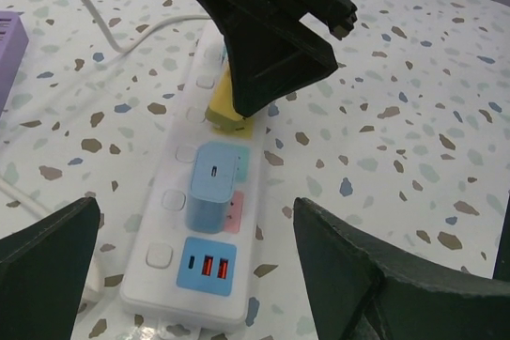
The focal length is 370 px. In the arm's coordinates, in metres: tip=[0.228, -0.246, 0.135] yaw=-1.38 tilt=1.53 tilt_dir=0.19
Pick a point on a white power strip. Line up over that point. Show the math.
White power strip: at (187, 276)
Going straight down, the gripper lands at: (192, 285)
Gap right in the picture ≈ -0.003 m
Gap up in the picture ≈ 0.005 m
Picture right, in the arm's axes = (cos(yaw), sin(yaw)) = (cos(-1.38), sin(-1.38)) = (0.190, -0.982)
Picture up, in the arm's axes = (-sin(yaw), cos(yaw)) = (0.982, 0.190)
Move = gap right × picture right + gap up × picture up = -0.003 × (0.190, -0.982) + 0.005 × (0.982, 0.190) = (0.004, 0.004) m
New position = tip + move = (0.228, -0.246) + (0.004, 0.004) = (0.232, -0.242) m
Length of the move = √(0.004² + 0.004²) = 0.006 m
Lined up before moving (within 0.02 m)? 0.006 < 0.02, so yes
